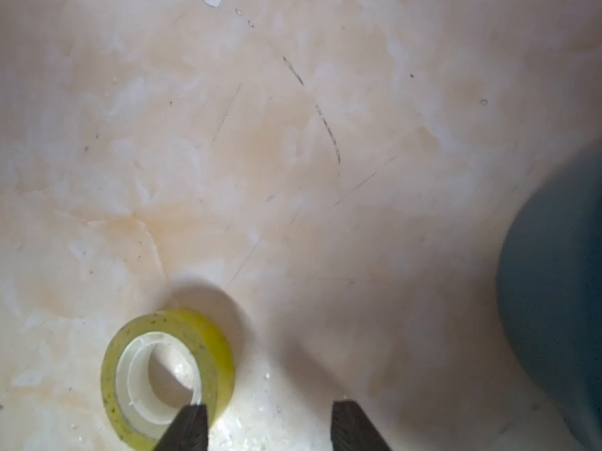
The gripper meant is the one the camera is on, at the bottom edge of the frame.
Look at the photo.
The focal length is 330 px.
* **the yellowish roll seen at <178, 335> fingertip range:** 44 millimetres.
